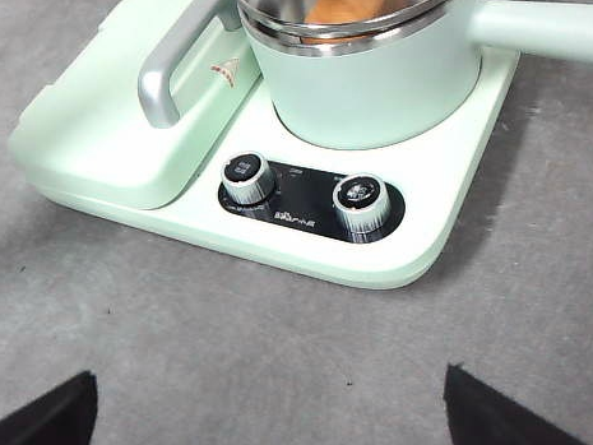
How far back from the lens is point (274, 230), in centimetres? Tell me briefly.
Looking through the camera, point (274, 230) is about 38.1 centimetres away.

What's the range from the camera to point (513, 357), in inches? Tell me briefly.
Point (513, 357) has a depth from the camera of 13.7 inches.

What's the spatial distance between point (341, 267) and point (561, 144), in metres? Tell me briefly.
Between point (341, 267) and point (561, 144), the distance is 0.199 metres.

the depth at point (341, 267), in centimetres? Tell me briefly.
From the lens, point (341, 267) is about 35.6 centimetres away.

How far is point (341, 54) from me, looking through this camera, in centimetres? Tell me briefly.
In this image, the depth of point (341, 54) is roughly 34.3 centimetres.

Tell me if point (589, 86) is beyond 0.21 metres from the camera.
Yes.

